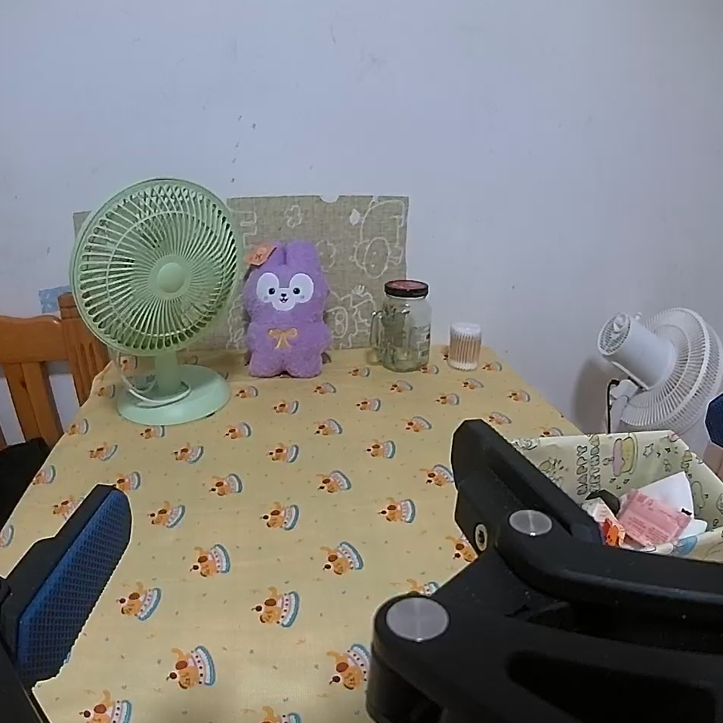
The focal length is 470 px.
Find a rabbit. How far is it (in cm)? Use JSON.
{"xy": [288, 313], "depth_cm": 72.2}
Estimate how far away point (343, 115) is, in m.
0.71
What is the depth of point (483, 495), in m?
0.08
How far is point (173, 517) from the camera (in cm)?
43.6
